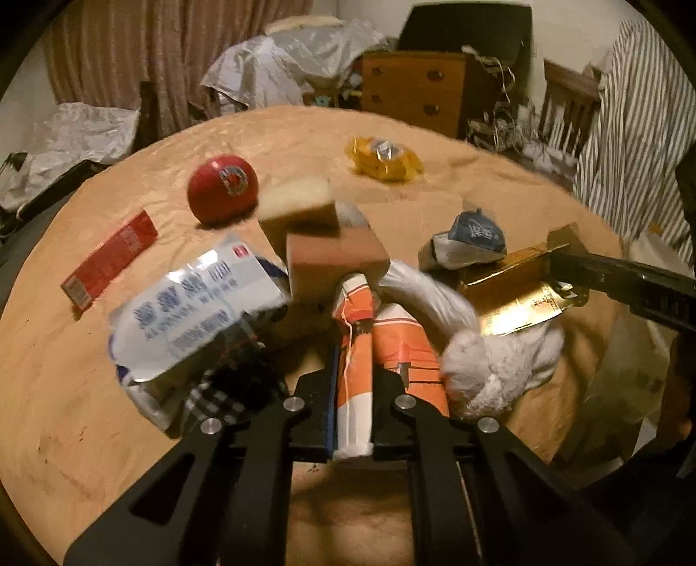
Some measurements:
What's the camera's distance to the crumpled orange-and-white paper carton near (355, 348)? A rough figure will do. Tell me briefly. The depth is 0.09 metres.
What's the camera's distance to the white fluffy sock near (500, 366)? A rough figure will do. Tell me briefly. The depth is 0.10 metres.
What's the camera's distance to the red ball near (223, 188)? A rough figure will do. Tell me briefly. The depth is 0.22 metres.
